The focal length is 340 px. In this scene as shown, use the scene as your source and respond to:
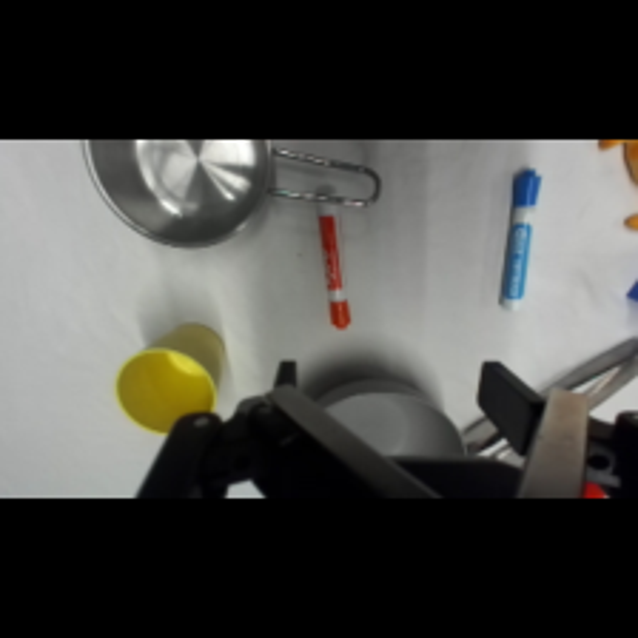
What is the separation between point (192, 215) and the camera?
301mm

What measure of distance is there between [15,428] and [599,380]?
63.2cm

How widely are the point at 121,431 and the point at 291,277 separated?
0.847ft

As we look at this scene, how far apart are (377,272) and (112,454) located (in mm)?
357

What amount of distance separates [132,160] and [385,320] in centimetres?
26.4

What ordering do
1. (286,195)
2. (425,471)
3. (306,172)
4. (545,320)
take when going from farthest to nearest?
(545,320), (306,172), (286,195), (425,471)

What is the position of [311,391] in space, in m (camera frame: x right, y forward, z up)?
(-0.009, 0.371, -0.074)

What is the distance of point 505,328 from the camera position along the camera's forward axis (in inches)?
13.94

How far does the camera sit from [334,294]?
0.32 metres

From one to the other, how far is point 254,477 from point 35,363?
36.6 centimetres

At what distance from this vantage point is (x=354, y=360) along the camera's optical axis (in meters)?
0.36

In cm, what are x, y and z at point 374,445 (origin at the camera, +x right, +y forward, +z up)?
(6.2, 39.5, -14.1)

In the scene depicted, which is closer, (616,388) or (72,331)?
(72,331)

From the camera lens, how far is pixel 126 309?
334mm

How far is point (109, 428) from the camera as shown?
37.9 centimetres

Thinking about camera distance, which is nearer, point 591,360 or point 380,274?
point 380,274

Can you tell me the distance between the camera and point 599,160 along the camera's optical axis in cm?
30.3

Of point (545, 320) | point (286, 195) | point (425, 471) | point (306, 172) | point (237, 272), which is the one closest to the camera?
point (425, 471)

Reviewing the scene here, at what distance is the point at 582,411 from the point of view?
9.8cm

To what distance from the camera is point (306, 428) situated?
0.291ft

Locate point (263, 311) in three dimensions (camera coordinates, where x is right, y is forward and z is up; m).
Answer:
(-0.056, 0.339, 0.011)

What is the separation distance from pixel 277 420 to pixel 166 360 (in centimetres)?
27.8

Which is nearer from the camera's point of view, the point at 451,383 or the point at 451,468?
the point at 451,468
